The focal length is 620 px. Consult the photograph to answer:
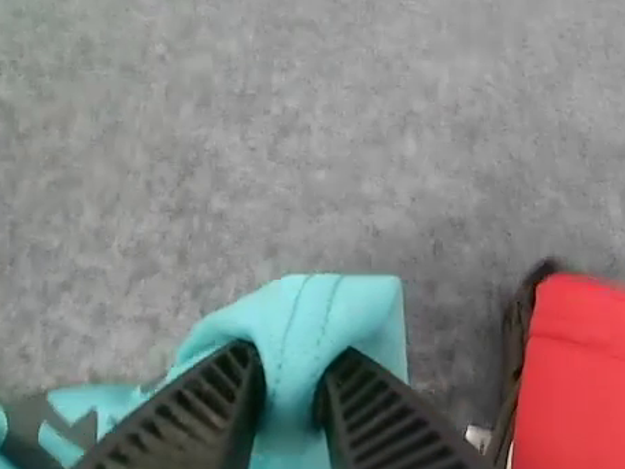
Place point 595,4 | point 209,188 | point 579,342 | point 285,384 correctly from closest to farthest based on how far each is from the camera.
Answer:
point 285,384 < point 579,342 < point 209,188 < point 595,4

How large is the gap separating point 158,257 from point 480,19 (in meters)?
0.197

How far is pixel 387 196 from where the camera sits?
267 millimetres

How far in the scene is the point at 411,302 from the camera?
25.0 centimetres

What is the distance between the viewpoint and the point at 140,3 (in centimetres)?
29.6

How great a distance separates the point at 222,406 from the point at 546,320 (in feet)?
0.381

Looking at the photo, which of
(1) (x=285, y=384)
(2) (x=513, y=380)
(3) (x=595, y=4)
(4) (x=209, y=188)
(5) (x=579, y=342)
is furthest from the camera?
(3) (x=595, y=4)

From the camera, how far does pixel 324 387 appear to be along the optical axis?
0.121 m

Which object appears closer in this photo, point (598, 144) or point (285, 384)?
point (285, 384)

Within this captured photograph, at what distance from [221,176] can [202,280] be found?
47 mm

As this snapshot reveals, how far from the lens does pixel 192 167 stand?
0.265 m

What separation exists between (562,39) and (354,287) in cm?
24.0

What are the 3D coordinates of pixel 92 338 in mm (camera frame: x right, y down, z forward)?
(-82, 39, 236)

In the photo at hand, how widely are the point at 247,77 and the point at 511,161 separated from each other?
127mm

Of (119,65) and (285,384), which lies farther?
(119,65)

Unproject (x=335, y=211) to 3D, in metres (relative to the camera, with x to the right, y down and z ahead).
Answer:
(0.010, -0.010, 0.262)

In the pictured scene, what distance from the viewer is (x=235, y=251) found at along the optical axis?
0.252 meters

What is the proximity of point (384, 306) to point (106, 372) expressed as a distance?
137 millimetres

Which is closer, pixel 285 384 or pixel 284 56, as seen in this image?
pixel 285 384

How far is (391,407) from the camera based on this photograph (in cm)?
10.6

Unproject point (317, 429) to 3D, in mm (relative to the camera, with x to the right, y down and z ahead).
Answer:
(1, 41, 129)

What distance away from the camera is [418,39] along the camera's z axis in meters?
0.302

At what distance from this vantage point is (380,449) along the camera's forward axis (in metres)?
0.097
